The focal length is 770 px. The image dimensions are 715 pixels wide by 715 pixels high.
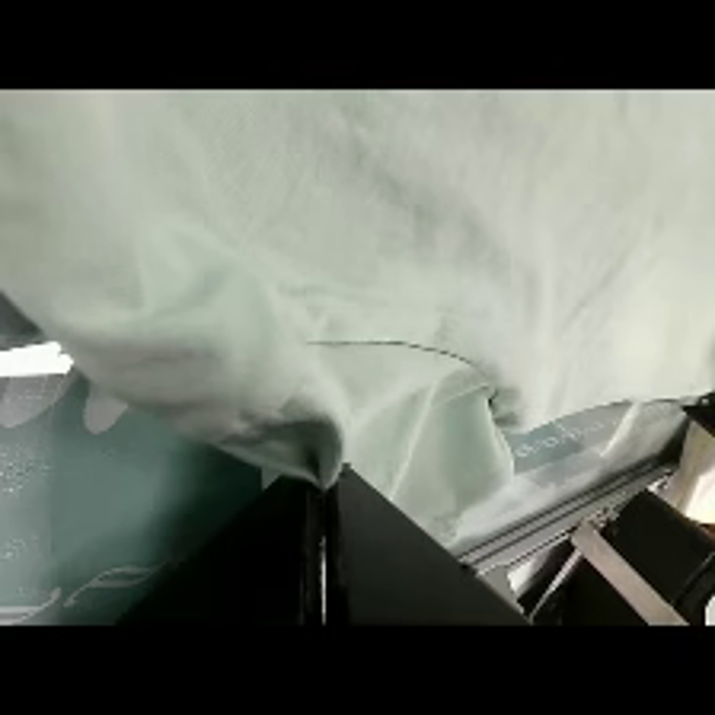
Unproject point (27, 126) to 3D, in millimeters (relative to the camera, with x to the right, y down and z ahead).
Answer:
(-45, -36, 113)

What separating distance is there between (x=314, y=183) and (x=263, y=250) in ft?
0.063

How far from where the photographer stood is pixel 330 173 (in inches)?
6.80

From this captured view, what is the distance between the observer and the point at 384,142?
178 millimetres

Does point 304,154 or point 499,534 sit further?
point 499,534

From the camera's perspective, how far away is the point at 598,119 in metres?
0.245

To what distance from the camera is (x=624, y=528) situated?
0.604 meters

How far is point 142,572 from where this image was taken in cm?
20.7

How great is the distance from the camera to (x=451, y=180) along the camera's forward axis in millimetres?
204

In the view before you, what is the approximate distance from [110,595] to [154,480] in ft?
0.124

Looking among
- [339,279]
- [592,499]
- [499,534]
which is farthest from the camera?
[592,499]

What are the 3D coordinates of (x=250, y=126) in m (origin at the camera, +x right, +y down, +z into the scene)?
(-0.016, -0.048, 0.150)

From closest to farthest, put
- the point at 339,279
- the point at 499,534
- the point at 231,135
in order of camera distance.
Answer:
the point at 231,135, the point at 339,279, the point at 499,534

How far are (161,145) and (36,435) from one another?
2.50 inches

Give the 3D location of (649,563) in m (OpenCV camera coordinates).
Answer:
(0.239, 0.146, 0.579)

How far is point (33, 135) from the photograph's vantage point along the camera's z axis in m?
0.114

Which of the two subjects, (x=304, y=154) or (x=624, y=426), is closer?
(x=304, y=154)

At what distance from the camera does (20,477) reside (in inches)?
6.21

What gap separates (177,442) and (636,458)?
516mm

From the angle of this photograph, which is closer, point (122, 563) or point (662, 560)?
point (122, 563)

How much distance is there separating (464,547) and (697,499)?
0.406 m

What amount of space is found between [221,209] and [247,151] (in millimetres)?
12

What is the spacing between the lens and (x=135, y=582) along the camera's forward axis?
20.7 cm
